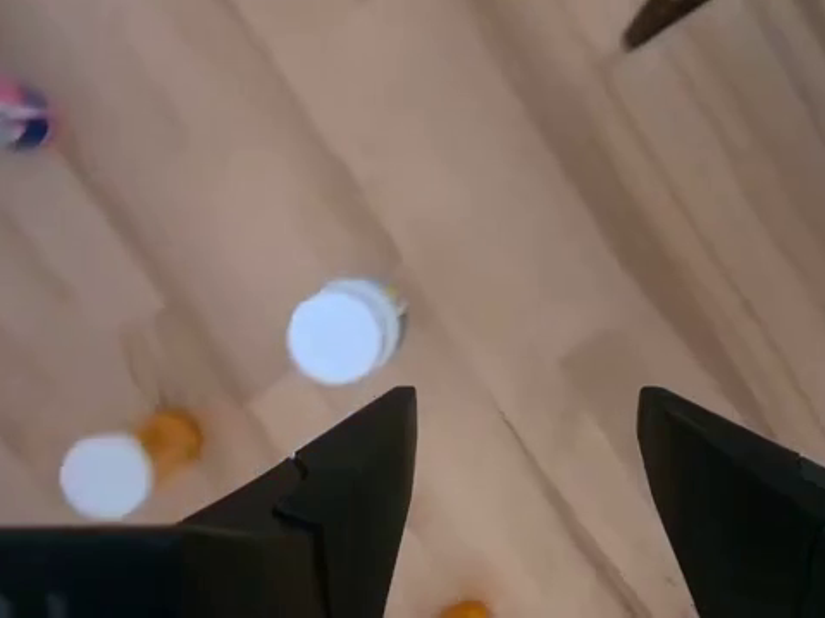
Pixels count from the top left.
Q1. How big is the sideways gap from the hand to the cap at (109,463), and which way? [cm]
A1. Left 20.4 cm

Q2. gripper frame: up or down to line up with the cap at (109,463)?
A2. Down

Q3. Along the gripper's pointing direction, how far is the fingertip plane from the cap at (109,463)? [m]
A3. ~0.146 m

